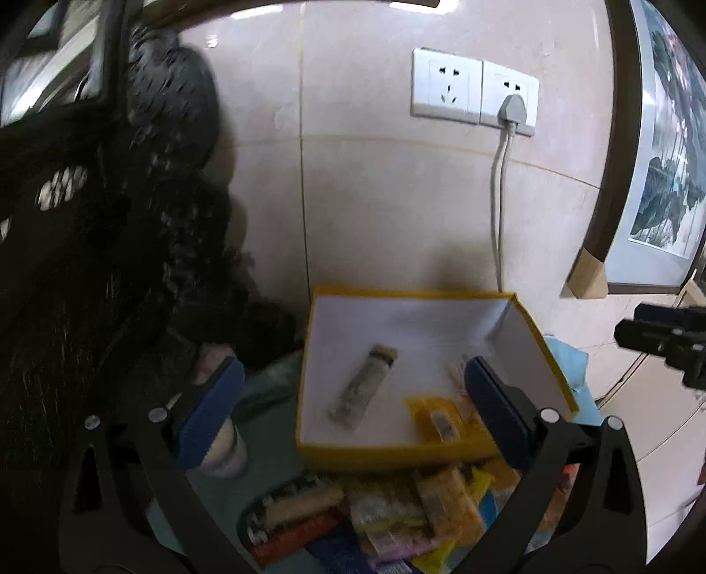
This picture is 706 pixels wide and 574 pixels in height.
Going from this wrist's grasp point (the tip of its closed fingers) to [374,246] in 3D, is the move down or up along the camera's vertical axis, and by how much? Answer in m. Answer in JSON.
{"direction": "up", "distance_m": 0.083}

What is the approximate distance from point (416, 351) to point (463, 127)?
0.343 m

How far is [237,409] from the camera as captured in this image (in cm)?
32.0

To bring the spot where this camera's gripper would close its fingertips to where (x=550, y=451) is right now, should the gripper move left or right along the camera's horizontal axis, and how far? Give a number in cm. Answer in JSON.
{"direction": "right", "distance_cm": 5.2}

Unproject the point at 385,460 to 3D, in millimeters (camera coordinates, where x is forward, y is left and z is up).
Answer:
(221, -32, -174)

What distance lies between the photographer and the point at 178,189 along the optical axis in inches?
9.53

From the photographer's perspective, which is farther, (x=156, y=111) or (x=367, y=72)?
(x=367, y=72)

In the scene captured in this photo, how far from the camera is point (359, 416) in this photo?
0.332 m

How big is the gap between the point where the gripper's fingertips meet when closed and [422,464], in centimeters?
20.7

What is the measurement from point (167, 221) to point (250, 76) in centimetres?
20.3

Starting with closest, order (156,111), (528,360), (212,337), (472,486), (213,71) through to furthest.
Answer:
(156,111), (472,486), (213,71), (528,360), (212,337)

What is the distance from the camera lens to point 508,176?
30.3cm

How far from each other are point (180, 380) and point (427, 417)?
1.105 ft

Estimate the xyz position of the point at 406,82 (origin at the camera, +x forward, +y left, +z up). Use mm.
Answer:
(246, -62, 228)

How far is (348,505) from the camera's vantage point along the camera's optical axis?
207mm

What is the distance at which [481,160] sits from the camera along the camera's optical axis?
0.295m

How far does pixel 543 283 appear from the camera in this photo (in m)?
0.399

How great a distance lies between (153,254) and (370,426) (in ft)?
1.193

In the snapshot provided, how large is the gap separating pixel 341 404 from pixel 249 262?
0.250 m

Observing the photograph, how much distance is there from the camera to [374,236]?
36.5 cm

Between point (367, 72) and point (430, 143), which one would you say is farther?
point (430, 143)

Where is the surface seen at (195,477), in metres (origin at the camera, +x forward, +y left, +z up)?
(0.235, 0.201, -0.252)

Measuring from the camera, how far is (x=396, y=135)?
0.286 m

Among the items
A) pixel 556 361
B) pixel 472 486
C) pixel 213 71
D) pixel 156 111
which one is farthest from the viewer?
pixel 556 361

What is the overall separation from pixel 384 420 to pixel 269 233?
0.989 feet

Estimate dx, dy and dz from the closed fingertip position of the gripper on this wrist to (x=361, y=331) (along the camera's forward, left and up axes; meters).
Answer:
(0.297, -0.015, -0.045)

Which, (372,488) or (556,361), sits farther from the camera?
(556,361)
